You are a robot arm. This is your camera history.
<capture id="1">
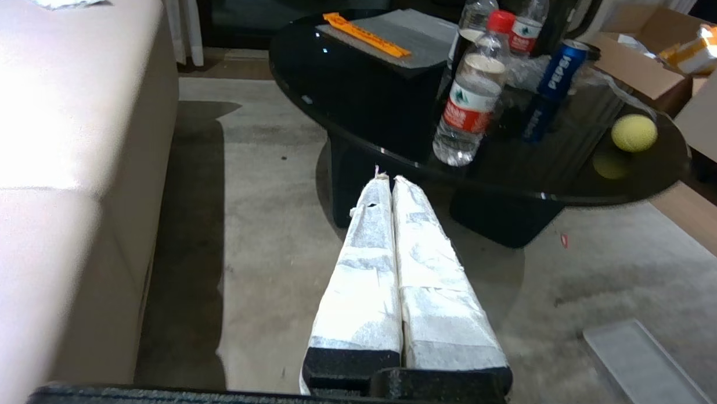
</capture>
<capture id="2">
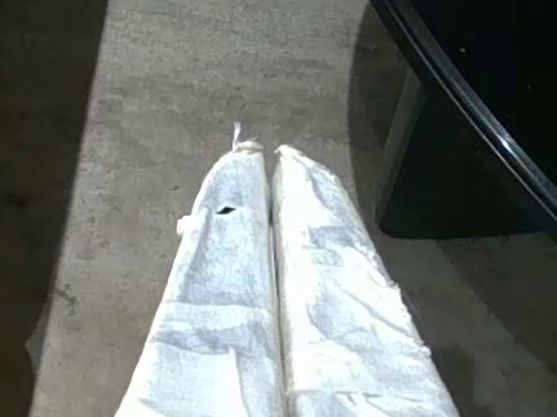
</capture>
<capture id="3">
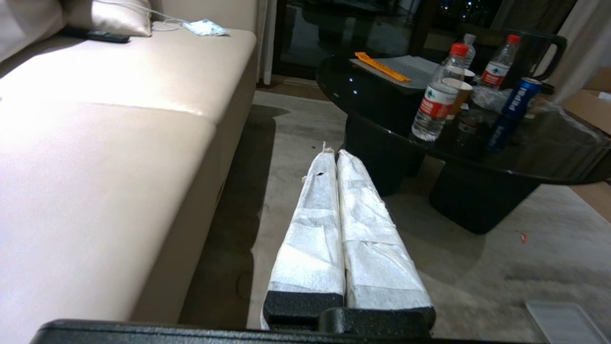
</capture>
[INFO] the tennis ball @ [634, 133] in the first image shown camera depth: 68.0 cm.
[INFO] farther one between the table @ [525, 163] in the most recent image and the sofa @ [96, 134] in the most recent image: The table.
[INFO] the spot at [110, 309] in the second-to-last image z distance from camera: 73.9 cm.
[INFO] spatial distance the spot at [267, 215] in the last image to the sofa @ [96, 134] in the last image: 60.8 cm.
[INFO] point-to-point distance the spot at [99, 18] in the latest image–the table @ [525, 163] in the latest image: 128.2 cm.
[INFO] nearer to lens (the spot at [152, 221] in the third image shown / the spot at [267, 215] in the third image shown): The spot at [152, 221] in the third image shown.
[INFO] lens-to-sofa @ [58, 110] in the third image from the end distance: 53.5 cm.
